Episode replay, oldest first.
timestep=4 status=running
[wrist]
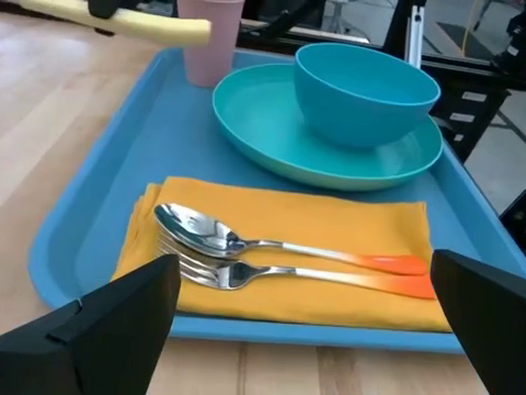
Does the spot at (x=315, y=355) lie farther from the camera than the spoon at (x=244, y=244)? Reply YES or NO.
NO.
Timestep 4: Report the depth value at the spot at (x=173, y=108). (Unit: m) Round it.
0.43
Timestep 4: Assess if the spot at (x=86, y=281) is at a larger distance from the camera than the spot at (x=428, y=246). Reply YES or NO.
NO.
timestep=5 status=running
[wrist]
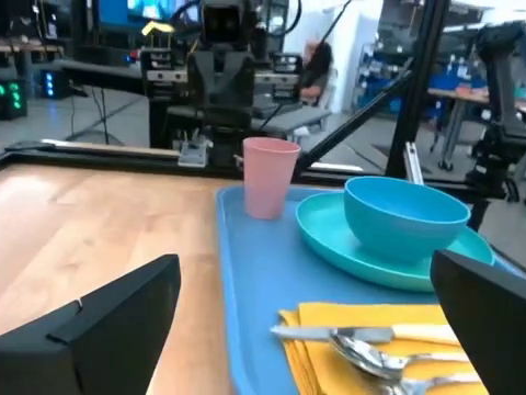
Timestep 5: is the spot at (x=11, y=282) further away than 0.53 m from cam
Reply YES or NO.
NO.
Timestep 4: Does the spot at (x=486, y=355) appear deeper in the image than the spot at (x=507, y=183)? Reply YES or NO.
NO.
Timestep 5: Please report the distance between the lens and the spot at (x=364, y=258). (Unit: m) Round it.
0.45
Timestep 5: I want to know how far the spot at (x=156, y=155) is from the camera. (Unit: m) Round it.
0.72
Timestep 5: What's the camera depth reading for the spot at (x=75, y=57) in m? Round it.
1.16
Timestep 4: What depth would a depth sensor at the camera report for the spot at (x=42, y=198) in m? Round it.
0.29
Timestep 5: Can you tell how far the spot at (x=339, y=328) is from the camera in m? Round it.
0.31
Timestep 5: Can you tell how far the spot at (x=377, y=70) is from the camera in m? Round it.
4.86
